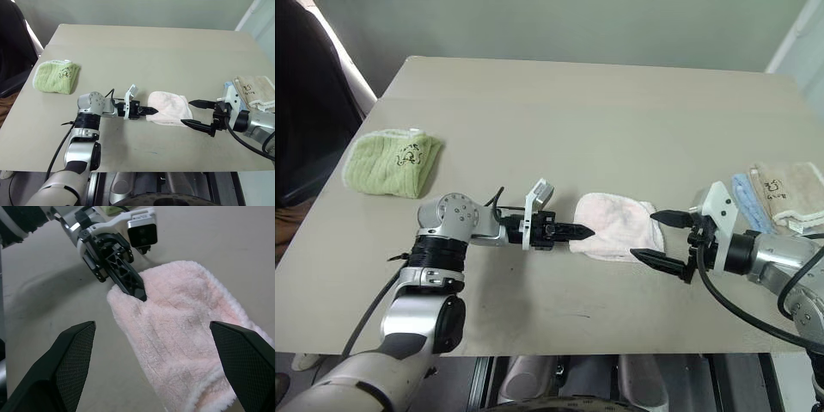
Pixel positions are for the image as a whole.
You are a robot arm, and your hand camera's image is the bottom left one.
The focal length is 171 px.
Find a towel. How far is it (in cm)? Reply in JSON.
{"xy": [180, 334], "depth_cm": 17.9}
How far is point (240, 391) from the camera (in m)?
0.07
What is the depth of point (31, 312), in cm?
27.6
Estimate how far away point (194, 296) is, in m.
0.20
